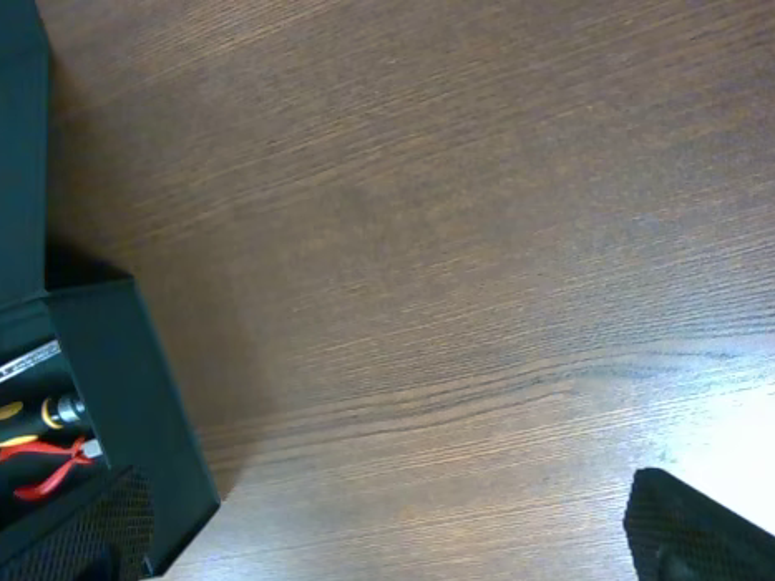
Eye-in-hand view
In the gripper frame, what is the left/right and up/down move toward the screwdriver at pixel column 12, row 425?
left 272 millimetres, then down 173 millimetres
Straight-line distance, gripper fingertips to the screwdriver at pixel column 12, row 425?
approx 400 millimetres
